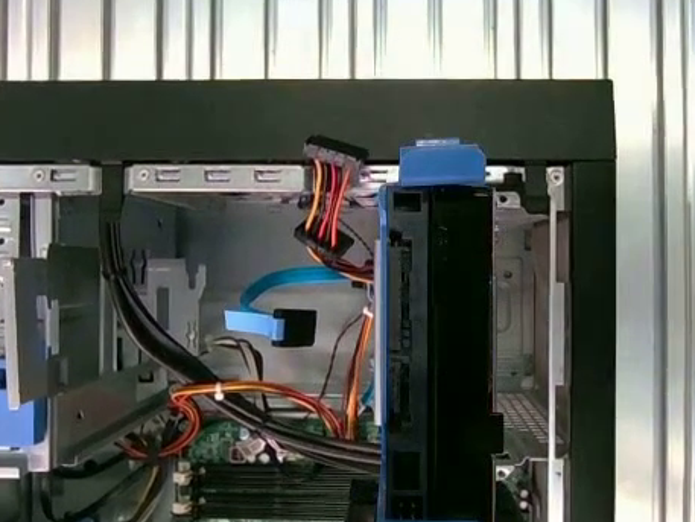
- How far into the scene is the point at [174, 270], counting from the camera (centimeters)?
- approximately 38.7 centimeters
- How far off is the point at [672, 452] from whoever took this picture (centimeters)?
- approximately 41.2 centimeters
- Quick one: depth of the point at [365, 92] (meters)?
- approximately 0.258 meters
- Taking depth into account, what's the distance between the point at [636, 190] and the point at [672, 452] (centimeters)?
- approximately 19.0 centimeters
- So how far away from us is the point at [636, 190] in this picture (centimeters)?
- approximately 41.5 centimeters
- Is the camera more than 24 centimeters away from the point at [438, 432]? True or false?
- false
